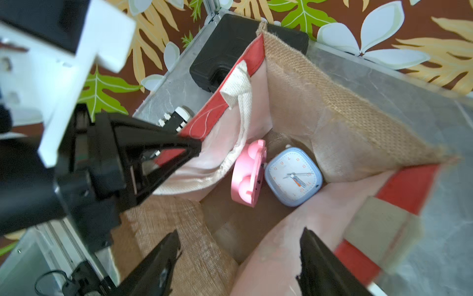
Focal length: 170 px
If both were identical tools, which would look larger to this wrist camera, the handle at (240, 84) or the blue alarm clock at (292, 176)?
The handle.
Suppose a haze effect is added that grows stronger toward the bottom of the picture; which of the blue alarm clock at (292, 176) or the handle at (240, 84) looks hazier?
The blue alarm clock.
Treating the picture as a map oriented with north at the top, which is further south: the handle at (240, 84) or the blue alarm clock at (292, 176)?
The blue alarm clock.
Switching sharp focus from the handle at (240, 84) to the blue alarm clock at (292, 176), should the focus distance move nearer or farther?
Farther.
